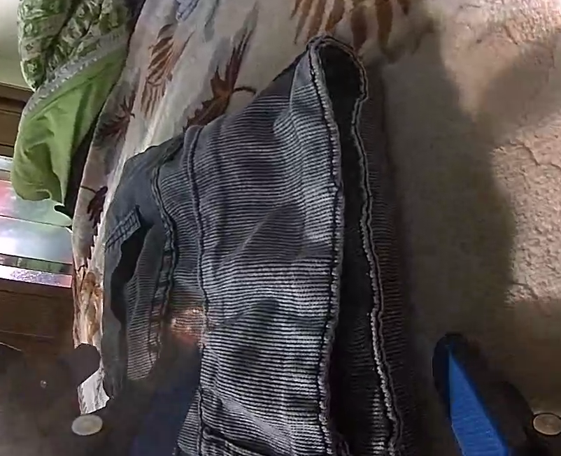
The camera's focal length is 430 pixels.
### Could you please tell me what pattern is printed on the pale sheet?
Brown leaves

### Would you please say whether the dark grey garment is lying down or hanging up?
Lying down

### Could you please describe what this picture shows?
A dark grey, finely striped garment that looks like pants lies on a pale leaf-print sheet, with green fabric at the upper left and the gripper's blue-and-black fingers at the bottom.

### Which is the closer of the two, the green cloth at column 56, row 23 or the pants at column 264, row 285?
The pants

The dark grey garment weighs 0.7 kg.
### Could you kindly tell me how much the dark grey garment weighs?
0.7 kg

